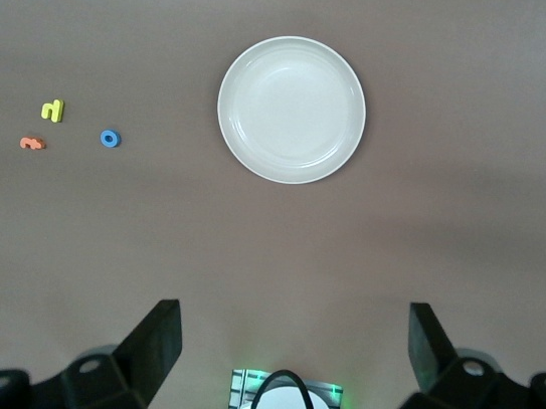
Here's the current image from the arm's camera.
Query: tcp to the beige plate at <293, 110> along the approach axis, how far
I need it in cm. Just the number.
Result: 39.3
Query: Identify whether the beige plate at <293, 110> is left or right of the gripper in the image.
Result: left
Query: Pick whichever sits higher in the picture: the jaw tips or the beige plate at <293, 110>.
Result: the beige plate at <293, 110>
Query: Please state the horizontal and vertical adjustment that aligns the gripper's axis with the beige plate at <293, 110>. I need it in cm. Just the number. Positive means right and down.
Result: [-2.9, -9.8]
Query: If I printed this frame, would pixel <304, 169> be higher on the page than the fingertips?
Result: yes
